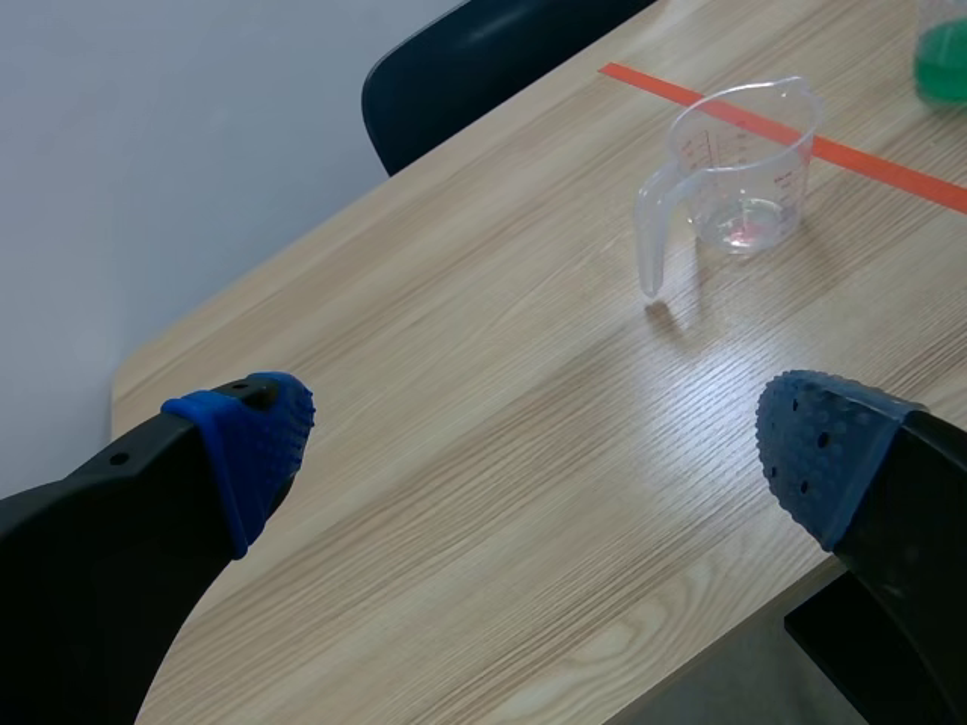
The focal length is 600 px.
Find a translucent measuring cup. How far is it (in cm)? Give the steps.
Location: (741, 147)
Edge pixels: (693, 106), (754, 251)
Apparent size = √((754 − 693)² + (251 − 106)²) = 157 px
True size ≈ 11.0 cm
Distance = focal length × true size / apparent size = 600 × 11.0 / 157 = 42.0 cm
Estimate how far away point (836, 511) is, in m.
0.091
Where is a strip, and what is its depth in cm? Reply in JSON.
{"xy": [928, 188], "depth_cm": 39.5}
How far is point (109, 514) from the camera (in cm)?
7.1
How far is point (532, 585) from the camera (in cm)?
33.4
